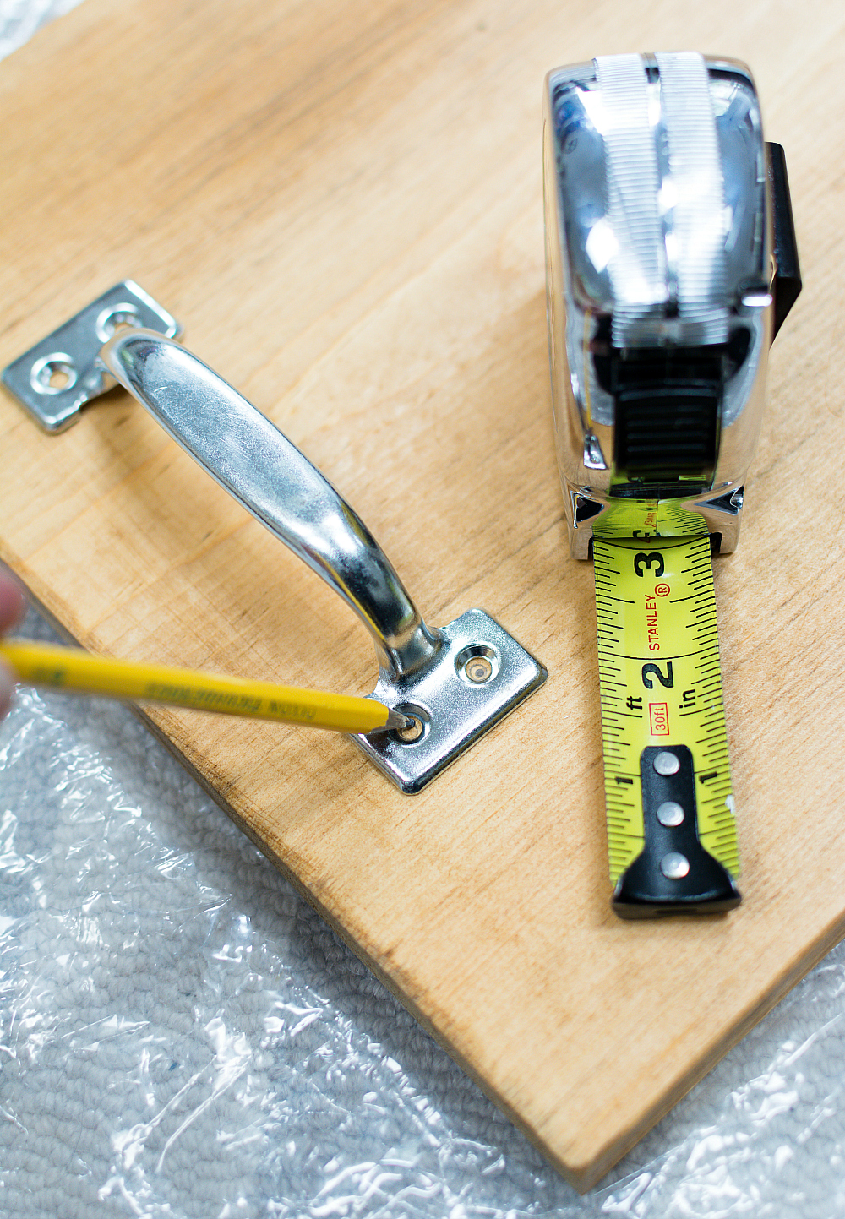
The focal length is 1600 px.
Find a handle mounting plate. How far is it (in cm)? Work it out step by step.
Position in the image: (453, 700)
Opposite edges: (384, 773), (511, 636)
Span in the image = √((511 − 384)² + (773 − 636)²) = 187 px
Physical span ≈ 4.0 cm
Depth = focal length × physical span / span in the image = 1600 × 4.0 / 187 = 34.2 cm
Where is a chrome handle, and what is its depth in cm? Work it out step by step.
Position in the image: (273, 489)
Opposite edges: (124, 333), (434, 655)
Span in the image = √((434 − 124)² + (655 − 333)²) = 447 px
Physical span ≈ 9.3 cm
Depth = focal length × physical span / span in the image = 1600 × 9.3 / 447 = 33.3 cm
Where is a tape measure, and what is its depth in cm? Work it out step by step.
Position in the image: (662, 713)
Opposite edges: (647, 501), (677, 911)
Span in the image = √((677 − 647)² + (911 − 501)²) = 411 px
Physical span ≈ 8.5 cm
Depth = focal length × physical span / span in the image = 1600 × 8.5 / 411 = 33.1 cm
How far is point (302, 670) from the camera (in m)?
0.36
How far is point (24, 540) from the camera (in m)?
0.38
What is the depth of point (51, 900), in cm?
37.9
